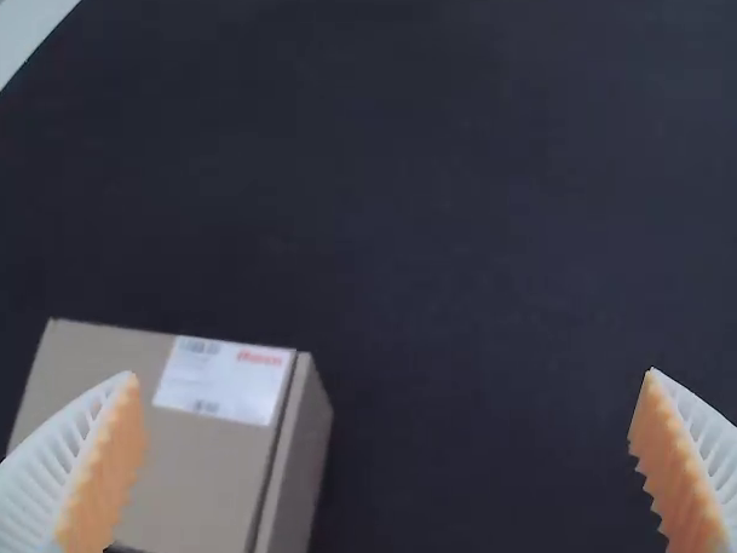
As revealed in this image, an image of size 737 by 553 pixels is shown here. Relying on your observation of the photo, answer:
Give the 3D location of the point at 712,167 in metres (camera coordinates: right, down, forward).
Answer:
(0.307, -0.100, 0.519)

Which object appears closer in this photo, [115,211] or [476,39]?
[115,211]

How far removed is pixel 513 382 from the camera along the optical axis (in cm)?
42.9

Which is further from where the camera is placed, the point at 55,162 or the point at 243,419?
the point at 55,162

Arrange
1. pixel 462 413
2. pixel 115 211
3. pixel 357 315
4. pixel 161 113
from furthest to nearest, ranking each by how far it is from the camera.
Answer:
1. pixel 161 113
2. pixel 115 211
3. pixel 357 315
4. pixel 462 413

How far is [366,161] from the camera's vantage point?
21.90 inches

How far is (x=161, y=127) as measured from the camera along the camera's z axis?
0.615 m

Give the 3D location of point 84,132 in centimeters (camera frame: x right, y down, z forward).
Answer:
(-30.2, -15.4, 63.2)

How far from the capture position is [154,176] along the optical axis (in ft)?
1.896

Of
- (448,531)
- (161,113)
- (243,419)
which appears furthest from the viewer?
(161,113)

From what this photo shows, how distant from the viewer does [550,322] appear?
45.2 cm

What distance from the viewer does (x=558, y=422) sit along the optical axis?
40.9 centimetres

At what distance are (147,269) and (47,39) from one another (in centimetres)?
49.3

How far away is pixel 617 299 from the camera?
1.495 feet

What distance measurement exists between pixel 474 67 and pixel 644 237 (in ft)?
0.807

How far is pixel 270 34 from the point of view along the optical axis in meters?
0.685

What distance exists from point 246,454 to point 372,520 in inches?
4.27

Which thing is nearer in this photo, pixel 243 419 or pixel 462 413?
pixel 243 419

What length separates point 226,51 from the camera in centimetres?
67.7

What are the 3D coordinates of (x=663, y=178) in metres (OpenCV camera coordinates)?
(0.251, -0.085, 0.515)

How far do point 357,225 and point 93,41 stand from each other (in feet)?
1.616

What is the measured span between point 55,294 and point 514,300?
376 mm

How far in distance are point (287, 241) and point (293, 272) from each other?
0.031 metres
